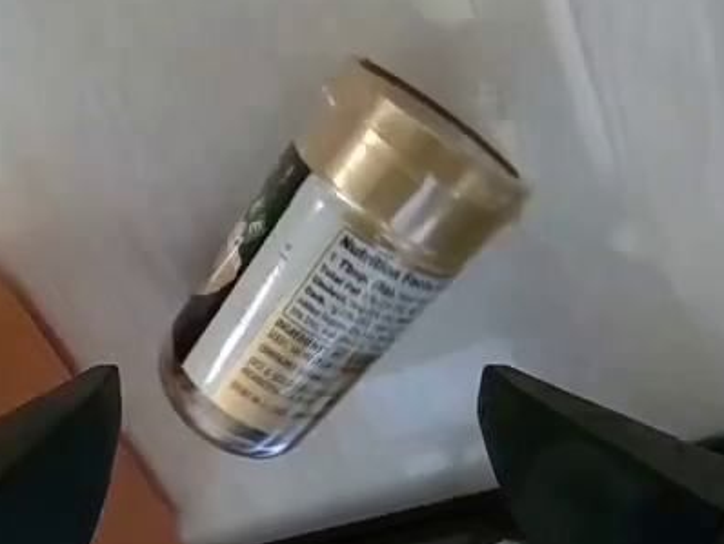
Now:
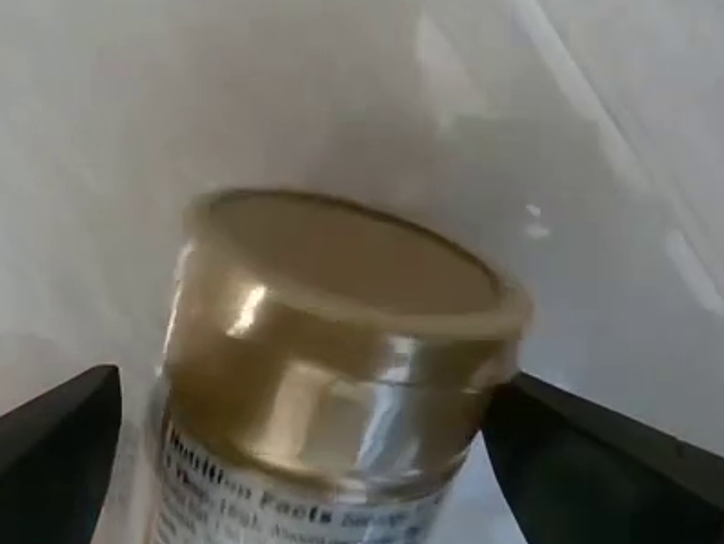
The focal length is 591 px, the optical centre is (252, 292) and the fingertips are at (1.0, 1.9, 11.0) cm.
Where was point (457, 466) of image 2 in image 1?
[455, 272]
